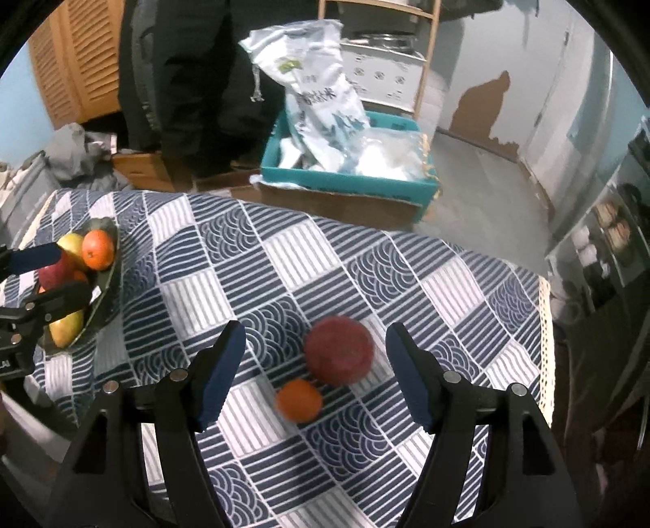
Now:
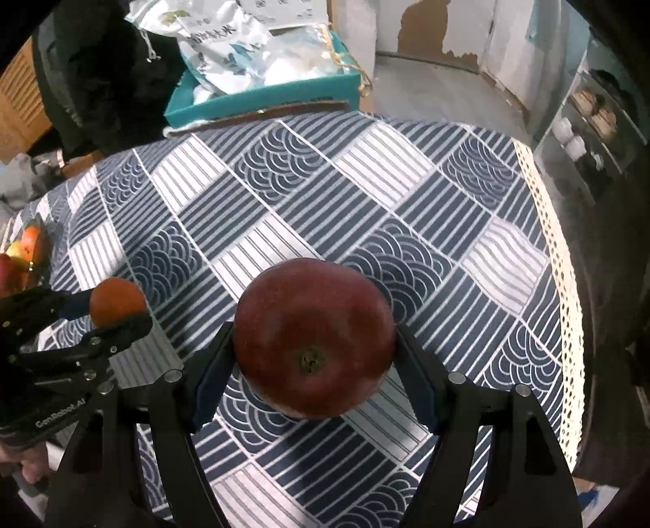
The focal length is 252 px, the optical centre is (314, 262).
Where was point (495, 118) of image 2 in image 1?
[524, 217]
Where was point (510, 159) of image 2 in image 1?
[533, 294]
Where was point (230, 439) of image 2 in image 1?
[323, 471]
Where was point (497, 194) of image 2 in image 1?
[518, 322]
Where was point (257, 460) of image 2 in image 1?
[340, 486]
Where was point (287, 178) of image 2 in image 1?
[388, 289]
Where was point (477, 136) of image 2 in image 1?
[517, 275]
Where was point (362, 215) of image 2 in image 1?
[433, 329]
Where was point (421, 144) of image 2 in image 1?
[480, 279]
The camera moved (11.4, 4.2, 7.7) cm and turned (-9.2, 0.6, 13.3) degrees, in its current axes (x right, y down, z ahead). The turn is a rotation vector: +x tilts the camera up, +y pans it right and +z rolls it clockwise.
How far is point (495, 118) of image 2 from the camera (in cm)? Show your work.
Match in image 1: (524, 217)
Lens distortion: too large to triangulate
Depth by eye ≈ 81.4 cm
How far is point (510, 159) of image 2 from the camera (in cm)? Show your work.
Match in image 1: (533, 294)
Lens distortion: too large to triangulate
Depth by eye ≈ 19.9 cm
